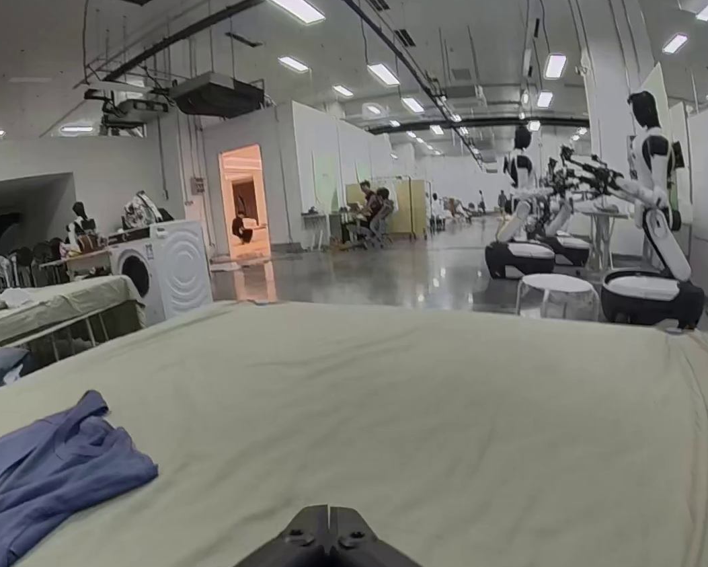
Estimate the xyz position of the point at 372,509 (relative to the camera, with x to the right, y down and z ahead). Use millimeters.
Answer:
(22, 220, 331)

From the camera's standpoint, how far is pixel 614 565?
0.218 metres

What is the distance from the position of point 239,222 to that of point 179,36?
4.358 metres

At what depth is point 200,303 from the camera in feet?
9.770

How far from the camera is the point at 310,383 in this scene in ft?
2.081

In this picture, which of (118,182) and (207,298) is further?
(118,182)

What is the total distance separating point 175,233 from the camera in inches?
107.07

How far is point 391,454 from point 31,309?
5.869 feet

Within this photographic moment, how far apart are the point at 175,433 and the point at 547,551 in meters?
0.494

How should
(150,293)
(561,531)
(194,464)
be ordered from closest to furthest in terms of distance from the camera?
(561,531)
(194,464)
(150,293)

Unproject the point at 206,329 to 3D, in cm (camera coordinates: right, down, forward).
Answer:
(-41.3, 12.3, 101.7)

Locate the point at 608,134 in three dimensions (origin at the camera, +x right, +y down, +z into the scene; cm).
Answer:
(378.3, -237.1, 475.8)

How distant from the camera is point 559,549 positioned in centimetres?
25.1

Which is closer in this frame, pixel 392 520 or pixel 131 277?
pixel 392 520

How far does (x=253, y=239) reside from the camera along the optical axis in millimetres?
8233

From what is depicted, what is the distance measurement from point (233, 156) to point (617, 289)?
7851 millimetres

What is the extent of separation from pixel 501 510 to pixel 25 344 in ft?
6.337

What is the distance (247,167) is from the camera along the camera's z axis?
802.2cm

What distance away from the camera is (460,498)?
337 millimetres

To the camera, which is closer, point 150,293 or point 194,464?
point 194,464

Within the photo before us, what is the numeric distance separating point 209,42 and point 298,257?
17.455 ft

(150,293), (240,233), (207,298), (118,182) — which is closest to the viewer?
(150,293)

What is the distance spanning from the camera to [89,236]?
9.176 ft
